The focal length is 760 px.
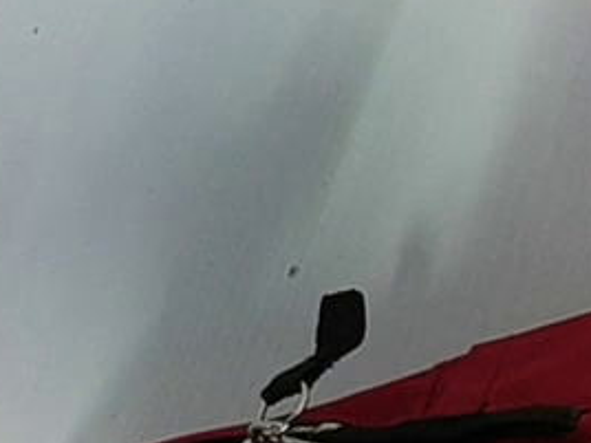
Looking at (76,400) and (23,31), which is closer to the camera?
(76,400)

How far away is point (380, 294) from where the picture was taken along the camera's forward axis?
0.24 m

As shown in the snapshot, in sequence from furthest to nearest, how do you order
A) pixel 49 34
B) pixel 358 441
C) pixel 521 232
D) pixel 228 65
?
pixel 49 34, pixel 228 65, pixel 521 232, pixel 358 441

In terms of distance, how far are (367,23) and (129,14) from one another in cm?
11.2

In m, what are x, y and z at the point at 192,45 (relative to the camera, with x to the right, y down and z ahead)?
(-0.041, -0.069, 0.292)

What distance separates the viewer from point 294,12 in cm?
27.3

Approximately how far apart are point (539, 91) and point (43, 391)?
219 millimetres

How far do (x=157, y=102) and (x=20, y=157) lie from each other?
0.08 metres

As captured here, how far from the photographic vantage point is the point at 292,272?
25.2cm

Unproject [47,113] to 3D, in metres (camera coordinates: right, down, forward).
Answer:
(-0.110, -0.047, 0.322)

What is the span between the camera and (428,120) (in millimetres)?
241

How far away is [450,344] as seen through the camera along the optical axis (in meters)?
0.22

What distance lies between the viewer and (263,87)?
0.27m

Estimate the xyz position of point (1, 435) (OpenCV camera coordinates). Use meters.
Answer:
(-0.125, 0.091, 0.298)

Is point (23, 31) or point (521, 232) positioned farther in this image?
point (23, 31)

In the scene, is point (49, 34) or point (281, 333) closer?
point (281, 333)

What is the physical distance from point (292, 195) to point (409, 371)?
72 millimetres

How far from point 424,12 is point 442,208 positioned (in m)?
0.07

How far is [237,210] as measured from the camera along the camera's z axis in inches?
10.48

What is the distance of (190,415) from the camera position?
259mm

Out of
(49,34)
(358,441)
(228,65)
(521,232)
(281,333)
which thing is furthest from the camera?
(49,34)

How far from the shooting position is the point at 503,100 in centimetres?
23.1

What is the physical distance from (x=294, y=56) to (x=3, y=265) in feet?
0.51
